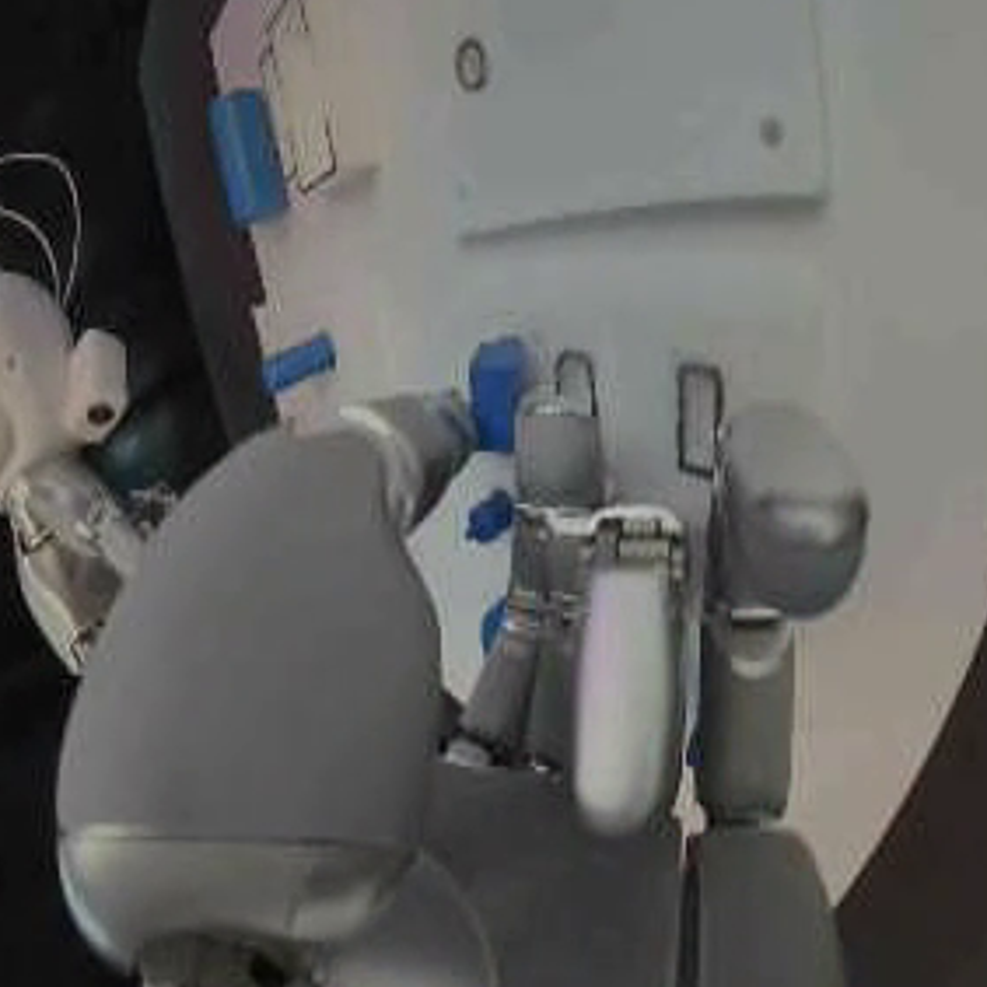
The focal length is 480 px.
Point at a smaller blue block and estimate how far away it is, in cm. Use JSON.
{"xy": [239, 120], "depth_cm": 21.8}
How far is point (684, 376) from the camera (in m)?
0.105
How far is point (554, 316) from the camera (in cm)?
13.2
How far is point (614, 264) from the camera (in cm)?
11.3
